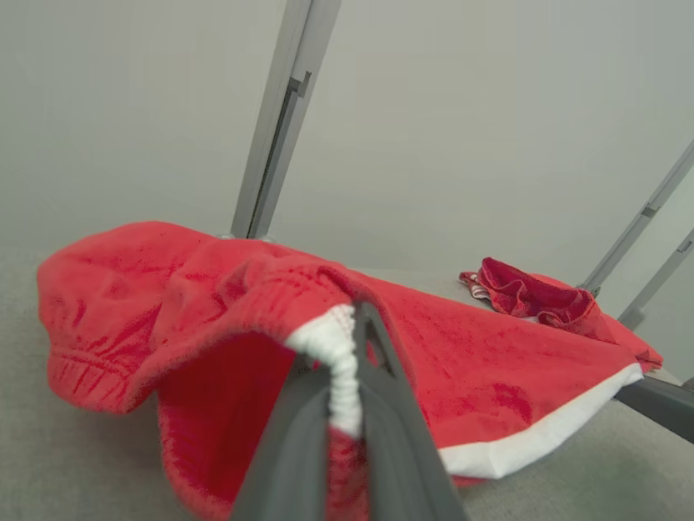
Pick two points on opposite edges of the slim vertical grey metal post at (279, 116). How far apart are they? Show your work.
Physical size ≈ 6.2 cm
Opposite edges: (260, 110), (301, 123)
Size in pixels = √((301 - 260)² + (123 - 110)²) = 43 px
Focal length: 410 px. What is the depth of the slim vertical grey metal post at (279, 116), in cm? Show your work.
Depth = focal length · physical size / size in pixels = 410 · 6.2 / 43 = 59.1 cm
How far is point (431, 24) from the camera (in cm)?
59.6
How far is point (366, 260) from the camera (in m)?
0.831
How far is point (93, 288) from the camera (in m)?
0.176
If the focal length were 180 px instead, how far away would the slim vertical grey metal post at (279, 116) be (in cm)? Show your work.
Depth = focal length · physical size / size in pixels = 180 · 6.2 / 43 = 26.0 cm
